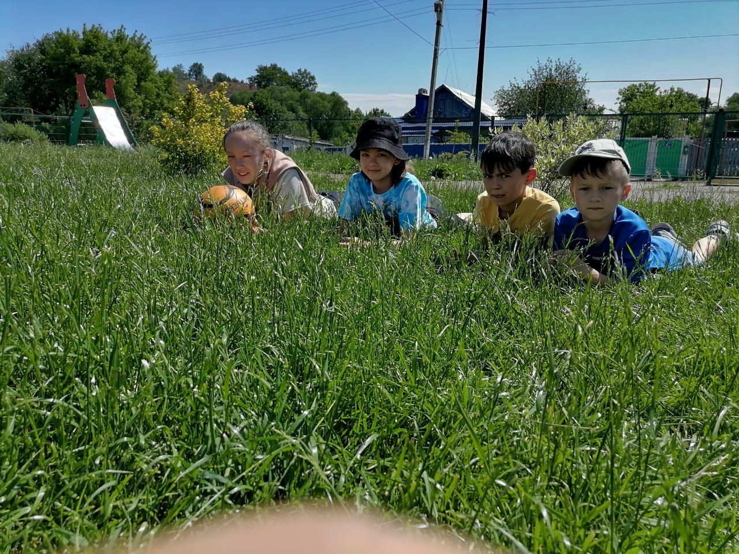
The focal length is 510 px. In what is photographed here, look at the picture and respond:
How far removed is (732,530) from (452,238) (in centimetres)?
240

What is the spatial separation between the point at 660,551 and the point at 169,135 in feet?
29.8

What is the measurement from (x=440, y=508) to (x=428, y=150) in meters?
29.4

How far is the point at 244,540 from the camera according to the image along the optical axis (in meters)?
0.55

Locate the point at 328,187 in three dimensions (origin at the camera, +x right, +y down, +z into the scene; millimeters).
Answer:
(-702, -1528, 8648)

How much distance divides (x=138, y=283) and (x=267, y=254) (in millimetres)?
653

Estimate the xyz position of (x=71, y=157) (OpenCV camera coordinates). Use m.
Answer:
(-5.91, -2.36, 10.07)

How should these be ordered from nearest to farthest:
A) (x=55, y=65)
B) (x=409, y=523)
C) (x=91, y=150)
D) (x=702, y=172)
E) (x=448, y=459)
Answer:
(x=409, y=523)
(x=448, y=459)
(x=702, y=172)
(x=91, y=150)
(x=55, y=65)

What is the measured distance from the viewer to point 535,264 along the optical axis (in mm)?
2805

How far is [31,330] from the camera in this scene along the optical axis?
4.89 feet

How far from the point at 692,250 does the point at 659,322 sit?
2.04 metres

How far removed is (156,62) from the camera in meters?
61.2

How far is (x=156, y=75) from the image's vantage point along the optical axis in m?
60.9

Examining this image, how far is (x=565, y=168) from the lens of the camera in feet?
11.2

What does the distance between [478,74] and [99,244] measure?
1015 inches

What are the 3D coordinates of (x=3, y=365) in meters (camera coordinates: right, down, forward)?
(-1.00, 0.24, 1.39)

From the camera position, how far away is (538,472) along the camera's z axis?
119cm

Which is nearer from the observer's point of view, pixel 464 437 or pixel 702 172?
pixel 464 437

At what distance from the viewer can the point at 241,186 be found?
5.11m

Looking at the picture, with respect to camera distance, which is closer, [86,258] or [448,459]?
[448,459]

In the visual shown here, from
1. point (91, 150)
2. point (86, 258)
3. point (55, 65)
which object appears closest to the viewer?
point (86, 258)

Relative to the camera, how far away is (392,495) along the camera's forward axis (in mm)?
1157

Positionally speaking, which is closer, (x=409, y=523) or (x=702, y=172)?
(x=409, y=523)
